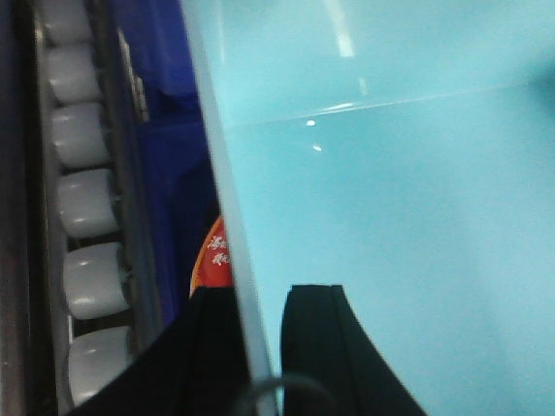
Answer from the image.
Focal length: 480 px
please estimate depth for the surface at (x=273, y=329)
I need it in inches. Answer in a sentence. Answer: Looking through the camera, the surface at (x=273, y=329) is about 8.1 inches away.
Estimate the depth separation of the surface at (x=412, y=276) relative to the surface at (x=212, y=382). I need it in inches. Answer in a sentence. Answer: The offset in depth of the surface at (x=412, y=276) relative to the surface at (x=212, y=382) is 5.4 inches.
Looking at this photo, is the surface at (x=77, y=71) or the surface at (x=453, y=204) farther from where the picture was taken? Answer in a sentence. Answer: Comparing the surface at (x=453, y=204) and the surface at (x=77, y=71), the more distant object is the surface at (x=77, y=71).
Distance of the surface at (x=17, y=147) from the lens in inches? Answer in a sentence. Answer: Measured from the camera, the surface at (x=17, y=147) is 10.2 inches away.
